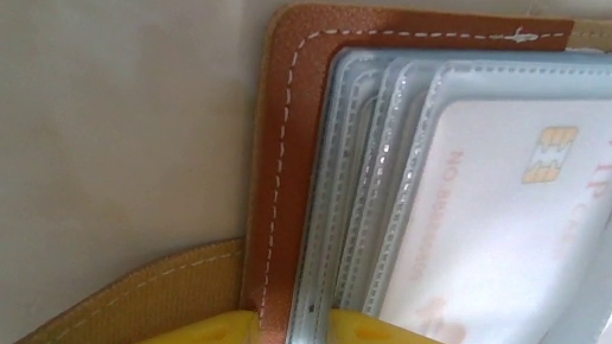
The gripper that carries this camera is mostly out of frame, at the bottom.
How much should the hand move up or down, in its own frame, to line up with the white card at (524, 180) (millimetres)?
Up: 30 mm
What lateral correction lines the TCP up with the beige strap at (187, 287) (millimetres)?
Left: 19 mm
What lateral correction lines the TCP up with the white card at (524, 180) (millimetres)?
Right: 44 mm
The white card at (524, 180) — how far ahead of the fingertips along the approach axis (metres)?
About 0.009 m
